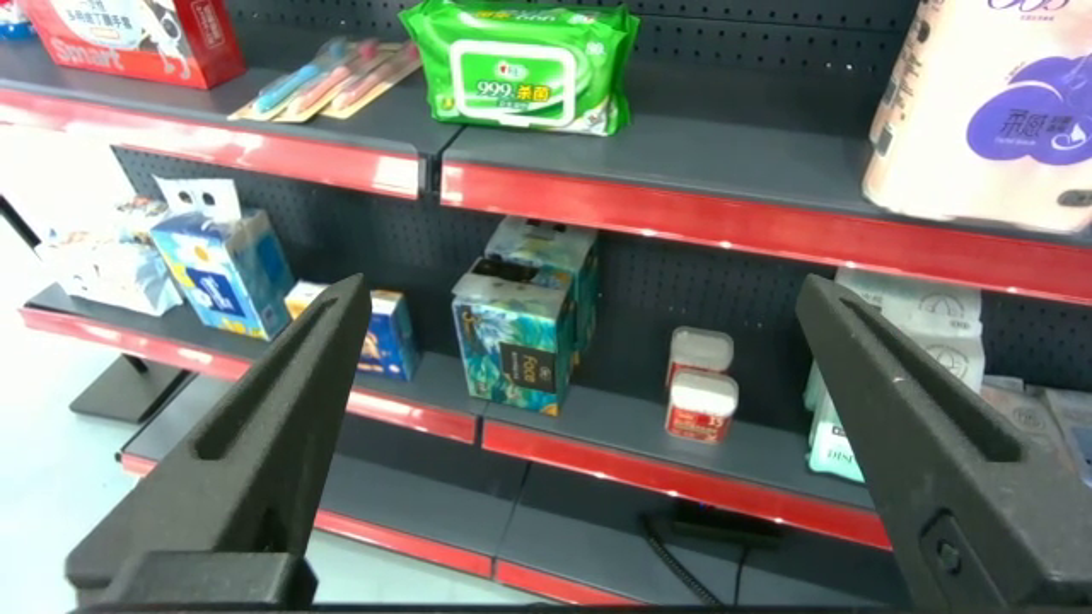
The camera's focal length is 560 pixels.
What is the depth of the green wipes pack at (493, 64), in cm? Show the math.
Actual size ≈ 18.5 cm
Edges: (421, 61), (621, 71)
Size in pixels = √((621 - 421)² + (71 - 61)²) = 200 px
Depth = focal length · actual size / size in pixels = 560 · 18.5 / 200 = 51.8 cm
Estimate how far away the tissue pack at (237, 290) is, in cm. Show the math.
Actual size ≈ 18.6 cm
Edges: (205, 216), (258, 336)
Size in pixels = √((258 - 205)² + (336 - 216)²) = 131 px
Depth = focal length · actual size / size in pixels = 560 · 18.6 / 131 = 79.5 cm
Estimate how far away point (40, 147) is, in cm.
120.9
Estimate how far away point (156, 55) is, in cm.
60.6
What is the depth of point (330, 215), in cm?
96.2
